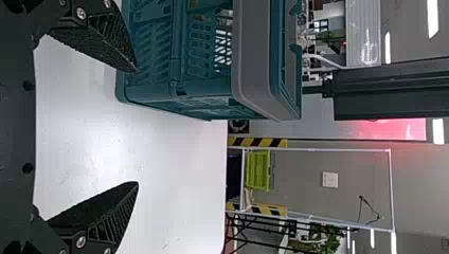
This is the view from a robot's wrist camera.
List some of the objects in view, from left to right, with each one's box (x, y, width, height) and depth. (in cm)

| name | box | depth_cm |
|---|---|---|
| teal plastic basket | [116, 0, 148, 120] | 31.1 |
| lime green plastic crate | [246, 151, 25, 42] | 195.6 |

